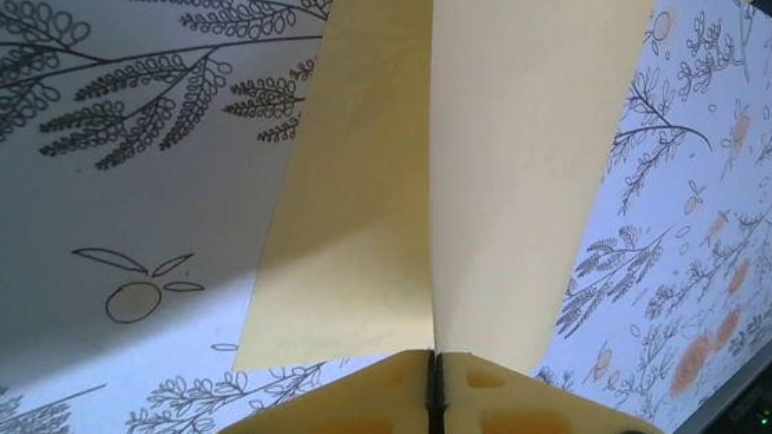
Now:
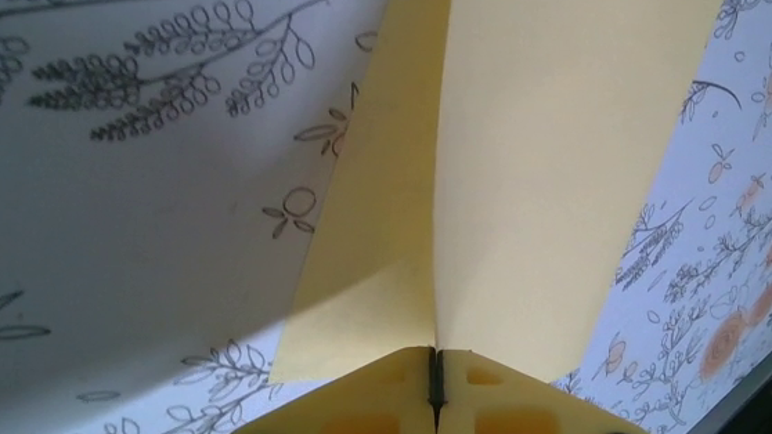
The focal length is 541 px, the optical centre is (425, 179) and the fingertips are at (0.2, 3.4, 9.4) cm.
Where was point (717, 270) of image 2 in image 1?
[688, 293]
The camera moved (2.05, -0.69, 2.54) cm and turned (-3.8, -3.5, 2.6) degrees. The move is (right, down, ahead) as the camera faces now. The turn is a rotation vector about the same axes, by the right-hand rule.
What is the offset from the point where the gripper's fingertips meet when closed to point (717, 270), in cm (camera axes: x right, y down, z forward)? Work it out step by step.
Same point in image 1: (688, 293)
Lens distortion: small
With the camera's turn undone = (688, 293) rotated by (3.8, 3.5, -2.6) degrees = (731, 246)
Disparity in y = 246 - 270 = -24 px
Pixels from centre = 246 - 179 = 67 px
Depth = (focal length * move down - pixels from centre * move ahead) / disparity = (541 * (-0.69) - 67 * 2.54) / (-24) = (-373.29 - 170.18) / (-24) = -543.47 / (-24) = 22.6 cm
Right of the camera = (x - centre x) * depth / focal length = (717 - 425) * 22.6 / 541 = 12.2 cm
Down from the camera = (y - centre y) * depth / focal length = (270 - 179) * 22.6 / 541 = 3.8 cm
Offset = (right, down, depth) - fingertips = (12.2, 3.8, 22.6) - (0.2, 3.4, 9.4) = (12.0, 0.4, 13.2) cm
Is that point where the fingertips would close? no
